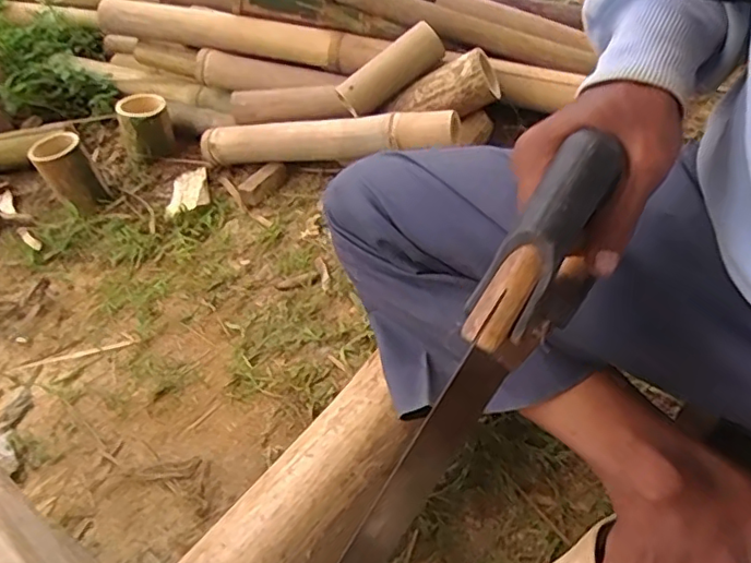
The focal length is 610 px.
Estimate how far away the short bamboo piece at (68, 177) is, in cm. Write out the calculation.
Edges: (46, 135), (92, 213)
Actual size ≈ 14.7 cm
Apparent size = √((92 − 46)² + (213 − 135)²) = 91 px
Distance = focal length × actual size / apparent size = 610 × 14.7 / 91 = 98.5 cm
